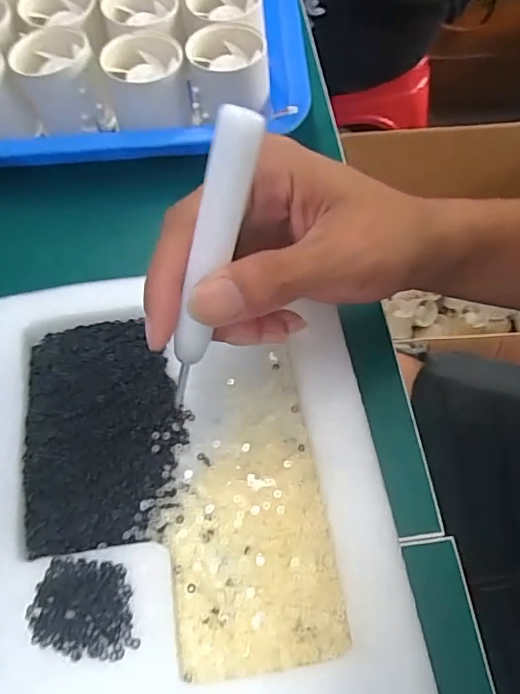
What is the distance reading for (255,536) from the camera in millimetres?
236

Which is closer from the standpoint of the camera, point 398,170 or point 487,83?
point 398,170

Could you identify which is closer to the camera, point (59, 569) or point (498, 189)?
point (59, 569)

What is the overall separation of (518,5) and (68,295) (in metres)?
1.383

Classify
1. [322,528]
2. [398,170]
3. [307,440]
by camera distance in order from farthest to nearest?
[398,170]
[307,440]
[322,528]

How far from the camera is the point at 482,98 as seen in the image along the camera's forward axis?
1.424 m

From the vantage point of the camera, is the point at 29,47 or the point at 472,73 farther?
the point at 472,73

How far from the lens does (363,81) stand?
2.719ft

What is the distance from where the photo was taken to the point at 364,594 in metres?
0.212

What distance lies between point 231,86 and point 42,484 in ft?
0.860

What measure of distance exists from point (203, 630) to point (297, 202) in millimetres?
182

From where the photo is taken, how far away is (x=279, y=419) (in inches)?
10.57

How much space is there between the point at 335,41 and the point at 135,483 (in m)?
0.725

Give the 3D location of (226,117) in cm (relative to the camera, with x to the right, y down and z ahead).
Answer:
(-1.1, -7.4, 18.1)

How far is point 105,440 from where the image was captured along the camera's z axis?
25.5 cm

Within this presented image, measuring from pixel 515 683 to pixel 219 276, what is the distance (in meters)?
0.347

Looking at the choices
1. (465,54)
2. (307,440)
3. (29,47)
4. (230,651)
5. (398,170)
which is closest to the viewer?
(230,651)

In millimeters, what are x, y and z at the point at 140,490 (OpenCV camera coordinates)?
(-57, 69, 248)

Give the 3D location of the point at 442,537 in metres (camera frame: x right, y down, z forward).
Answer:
(0.088, 0.093, 0.250)

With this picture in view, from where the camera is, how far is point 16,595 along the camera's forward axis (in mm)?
217

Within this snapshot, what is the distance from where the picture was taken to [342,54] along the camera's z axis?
2.567 ft

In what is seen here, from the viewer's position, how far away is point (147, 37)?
0.361m

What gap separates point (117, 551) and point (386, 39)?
0.790 meters
